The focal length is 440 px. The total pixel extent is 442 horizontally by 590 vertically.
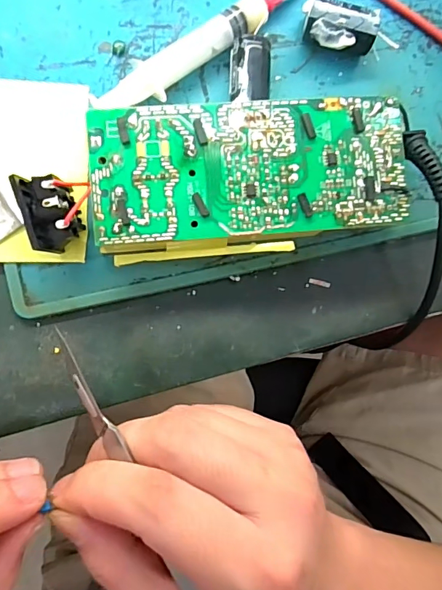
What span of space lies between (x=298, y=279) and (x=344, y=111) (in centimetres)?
7.6

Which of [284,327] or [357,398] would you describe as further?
[357,398]

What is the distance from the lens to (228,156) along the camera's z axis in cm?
18.4

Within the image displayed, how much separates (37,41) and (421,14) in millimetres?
185

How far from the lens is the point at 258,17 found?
0.200 m

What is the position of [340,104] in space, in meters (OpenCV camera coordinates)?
(0.051, -0.082, 0.189)

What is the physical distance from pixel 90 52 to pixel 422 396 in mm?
453

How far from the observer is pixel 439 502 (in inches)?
17.40

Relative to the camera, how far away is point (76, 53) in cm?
20.2

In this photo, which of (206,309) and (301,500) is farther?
(206,309)

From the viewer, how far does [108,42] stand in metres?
0.204

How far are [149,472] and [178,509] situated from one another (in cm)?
1.5

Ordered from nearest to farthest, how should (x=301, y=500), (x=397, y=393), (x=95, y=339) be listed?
(x=301, y=500) < (x=95, y=339) < (x=397, y=393)

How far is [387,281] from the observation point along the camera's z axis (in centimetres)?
21.5

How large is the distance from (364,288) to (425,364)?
1.143 ft

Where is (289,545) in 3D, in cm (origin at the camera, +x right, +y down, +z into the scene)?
(2.2, 8.1, 14.3)

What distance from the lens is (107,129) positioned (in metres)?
0.180

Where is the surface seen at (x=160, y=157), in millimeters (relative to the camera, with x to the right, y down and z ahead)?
(-25, -57, 182)

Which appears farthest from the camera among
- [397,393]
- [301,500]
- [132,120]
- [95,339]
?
[397,393]

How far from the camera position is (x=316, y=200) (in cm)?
18.6

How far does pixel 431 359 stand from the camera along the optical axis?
509 millimetres

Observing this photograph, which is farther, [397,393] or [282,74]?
[397,393]

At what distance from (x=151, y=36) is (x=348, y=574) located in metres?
0.261
